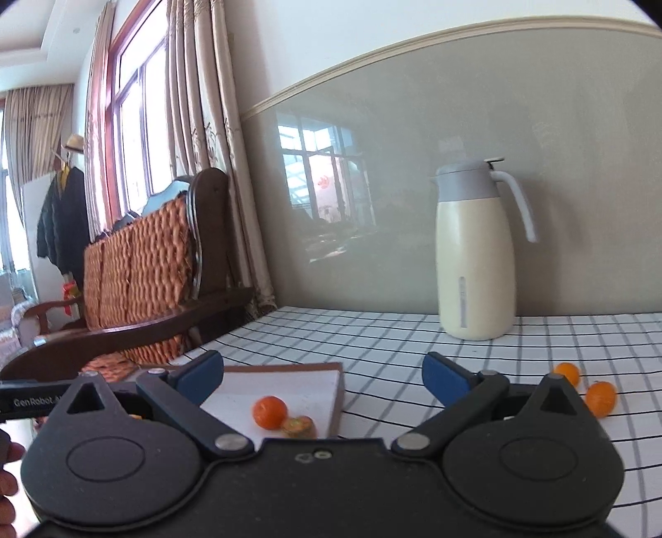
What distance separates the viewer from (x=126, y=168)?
1611mm

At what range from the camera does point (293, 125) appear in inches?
27.46

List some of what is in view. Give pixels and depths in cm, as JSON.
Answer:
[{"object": "bench", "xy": [159, 255], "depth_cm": 82.6}, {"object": "jug", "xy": [476, 256], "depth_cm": 40.5}]

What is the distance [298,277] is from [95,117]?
79.33 inches

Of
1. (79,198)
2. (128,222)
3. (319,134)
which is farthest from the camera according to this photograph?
(79,198)

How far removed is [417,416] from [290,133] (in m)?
0.685

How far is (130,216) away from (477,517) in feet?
4.706

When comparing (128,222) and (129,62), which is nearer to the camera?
(128,222)

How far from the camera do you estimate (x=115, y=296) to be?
43.75 inches

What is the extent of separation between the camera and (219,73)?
71.2 centimetres

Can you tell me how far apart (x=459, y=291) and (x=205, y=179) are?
0.657m

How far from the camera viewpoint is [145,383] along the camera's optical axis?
7.4cm

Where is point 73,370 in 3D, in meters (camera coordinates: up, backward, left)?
(-0.167, -0.411, 0.459)

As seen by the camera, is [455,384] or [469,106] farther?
[469,106]

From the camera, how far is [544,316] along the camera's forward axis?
17.42 inches

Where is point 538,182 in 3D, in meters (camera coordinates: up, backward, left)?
(0.171, -0.426, -0.378)

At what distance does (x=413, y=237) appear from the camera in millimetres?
598

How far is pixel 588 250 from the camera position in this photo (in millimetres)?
394
